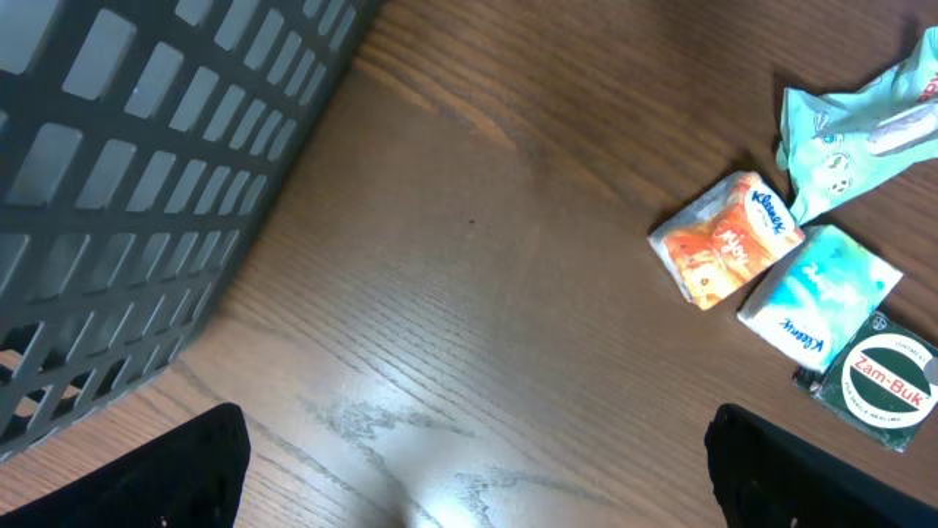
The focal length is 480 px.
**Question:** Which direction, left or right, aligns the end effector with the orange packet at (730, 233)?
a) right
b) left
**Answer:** a

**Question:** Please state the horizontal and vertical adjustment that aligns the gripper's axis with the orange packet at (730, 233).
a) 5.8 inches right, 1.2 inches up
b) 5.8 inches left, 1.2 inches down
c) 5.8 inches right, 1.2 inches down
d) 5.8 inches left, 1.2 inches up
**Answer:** c

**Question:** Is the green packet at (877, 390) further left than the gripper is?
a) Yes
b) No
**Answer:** b

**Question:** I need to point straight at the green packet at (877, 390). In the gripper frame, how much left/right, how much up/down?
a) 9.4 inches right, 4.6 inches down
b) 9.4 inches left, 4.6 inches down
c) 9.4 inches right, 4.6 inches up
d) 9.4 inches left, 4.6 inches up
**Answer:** a

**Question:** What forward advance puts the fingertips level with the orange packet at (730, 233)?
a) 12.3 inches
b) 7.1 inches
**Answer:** b

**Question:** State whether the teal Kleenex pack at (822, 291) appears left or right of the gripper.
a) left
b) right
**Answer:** b

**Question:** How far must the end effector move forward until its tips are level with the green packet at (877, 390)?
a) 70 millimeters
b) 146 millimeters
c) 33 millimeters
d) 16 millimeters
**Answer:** b

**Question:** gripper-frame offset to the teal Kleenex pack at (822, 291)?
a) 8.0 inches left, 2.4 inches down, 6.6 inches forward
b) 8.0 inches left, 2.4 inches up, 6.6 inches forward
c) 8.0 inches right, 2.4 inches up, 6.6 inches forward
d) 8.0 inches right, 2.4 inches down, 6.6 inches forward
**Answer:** d

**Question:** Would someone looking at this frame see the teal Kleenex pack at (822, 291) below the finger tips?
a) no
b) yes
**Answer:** a

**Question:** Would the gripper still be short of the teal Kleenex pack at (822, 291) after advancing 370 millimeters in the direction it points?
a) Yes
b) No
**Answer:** b

